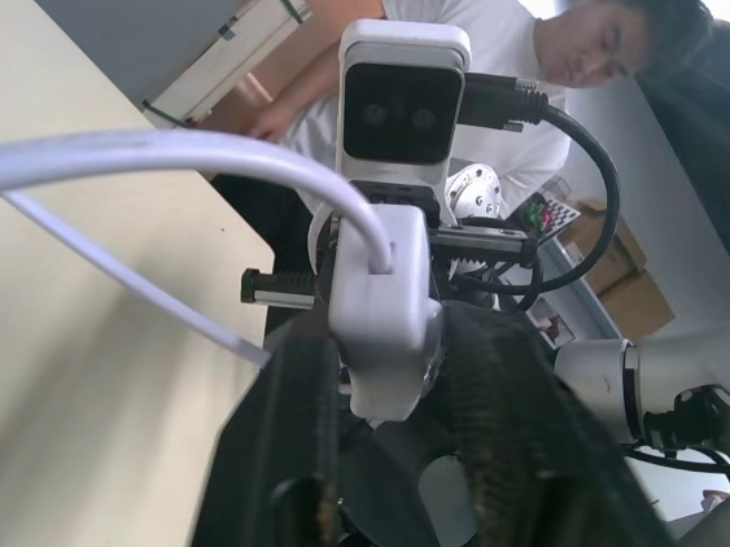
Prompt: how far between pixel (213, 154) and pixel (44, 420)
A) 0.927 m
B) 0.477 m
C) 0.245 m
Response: C

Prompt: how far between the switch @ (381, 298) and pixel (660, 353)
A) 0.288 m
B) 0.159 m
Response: A

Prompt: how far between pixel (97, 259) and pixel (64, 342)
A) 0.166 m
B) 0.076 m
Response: A

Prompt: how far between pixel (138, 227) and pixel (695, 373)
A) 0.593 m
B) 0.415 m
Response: B

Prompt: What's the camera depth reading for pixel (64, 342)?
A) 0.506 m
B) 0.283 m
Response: B

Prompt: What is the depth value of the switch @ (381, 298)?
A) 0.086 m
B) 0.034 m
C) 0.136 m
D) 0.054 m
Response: A

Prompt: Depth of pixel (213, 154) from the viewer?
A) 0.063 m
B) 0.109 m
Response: A

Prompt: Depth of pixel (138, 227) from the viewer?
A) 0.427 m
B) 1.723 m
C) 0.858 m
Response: A

